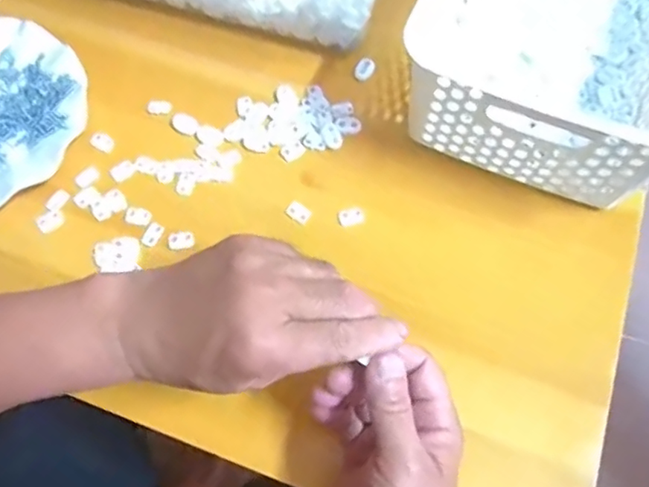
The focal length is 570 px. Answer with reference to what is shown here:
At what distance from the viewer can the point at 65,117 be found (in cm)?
45.5

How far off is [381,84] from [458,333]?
22.3 centimetres

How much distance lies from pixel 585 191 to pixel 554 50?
0.493 ft

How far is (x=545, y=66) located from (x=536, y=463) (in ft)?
1.05

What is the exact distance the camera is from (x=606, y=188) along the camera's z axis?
0.41 metres

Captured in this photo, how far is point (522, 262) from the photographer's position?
1.404 ft

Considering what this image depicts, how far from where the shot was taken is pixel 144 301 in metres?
0.29

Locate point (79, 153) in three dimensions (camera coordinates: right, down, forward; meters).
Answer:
(-0.198, -0.073, 0.457)

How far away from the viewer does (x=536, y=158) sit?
1.327 feet

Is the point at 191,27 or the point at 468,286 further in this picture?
the point at 191,27

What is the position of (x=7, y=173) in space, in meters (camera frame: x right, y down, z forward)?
(-0.251, -0.055, 0.447)

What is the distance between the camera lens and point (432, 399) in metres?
0.32

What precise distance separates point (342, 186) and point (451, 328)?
0.452 ft

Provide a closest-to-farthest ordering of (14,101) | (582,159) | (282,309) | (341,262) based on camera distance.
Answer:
(282,309) → (582,159) → (341,262) → (14,101)

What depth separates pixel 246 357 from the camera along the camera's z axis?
259 mm

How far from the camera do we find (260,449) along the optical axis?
1.223ft

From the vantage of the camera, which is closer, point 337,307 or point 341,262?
point 337,307

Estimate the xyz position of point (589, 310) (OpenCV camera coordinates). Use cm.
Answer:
(19.0, 4.8, 40.6)

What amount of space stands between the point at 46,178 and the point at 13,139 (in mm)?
54

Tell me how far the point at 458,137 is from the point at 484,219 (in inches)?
2.70

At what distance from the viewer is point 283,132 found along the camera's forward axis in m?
0.47

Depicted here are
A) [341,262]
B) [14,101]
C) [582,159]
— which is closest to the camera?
[582,159]

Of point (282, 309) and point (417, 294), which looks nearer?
point (282, 309)
